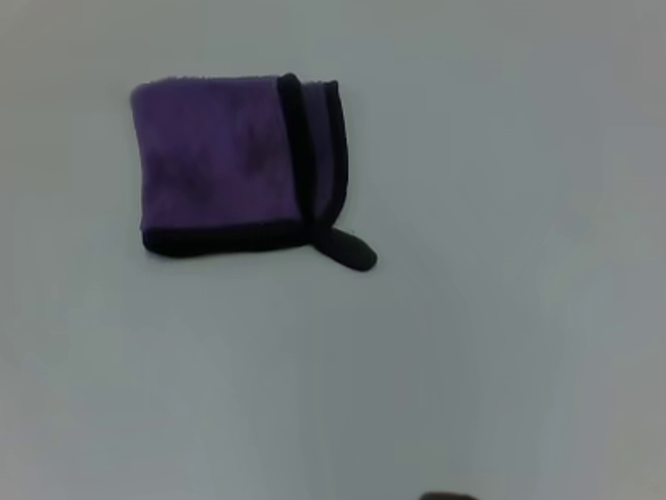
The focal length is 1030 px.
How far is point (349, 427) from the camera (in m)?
0.518
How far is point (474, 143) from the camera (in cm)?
60.3
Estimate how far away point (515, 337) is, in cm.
54.3
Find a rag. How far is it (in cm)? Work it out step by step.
Location: (238, 167)
Endpoints: (141, 180), (346, 171)
Apparent span = √((346 − 141)² + (180 − 171)²) = 205 px
Actual span ≈ 11.6 cm
Distance from the camera = focal length × actual span / apparent span = 1030 × 11.6 / 205 = 58.3 cm
